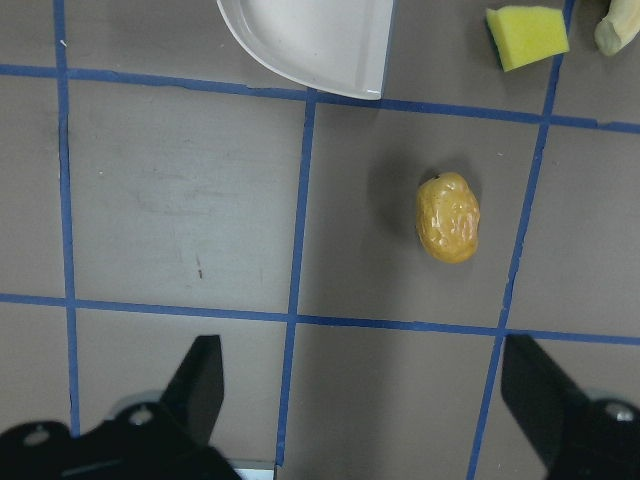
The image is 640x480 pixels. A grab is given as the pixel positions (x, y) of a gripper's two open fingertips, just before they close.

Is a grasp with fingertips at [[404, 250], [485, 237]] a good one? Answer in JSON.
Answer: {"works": true}

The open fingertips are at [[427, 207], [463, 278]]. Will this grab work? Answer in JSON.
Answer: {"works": false, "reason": "finger_hits_object"}

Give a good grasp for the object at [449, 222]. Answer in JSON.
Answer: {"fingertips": [[405, 218], [481, 215]]}

